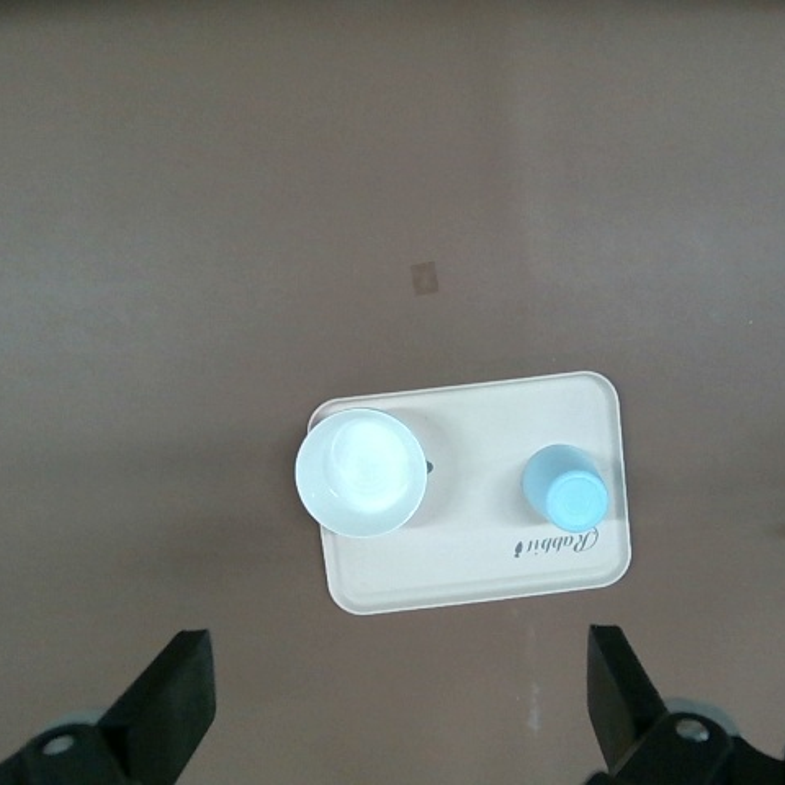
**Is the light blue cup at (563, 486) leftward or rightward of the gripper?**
Right

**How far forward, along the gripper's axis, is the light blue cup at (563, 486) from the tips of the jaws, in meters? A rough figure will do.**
0.38m

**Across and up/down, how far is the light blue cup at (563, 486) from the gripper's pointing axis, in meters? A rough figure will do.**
0.11m to the right / 0.05m down

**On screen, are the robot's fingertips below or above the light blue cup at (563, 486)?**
Below

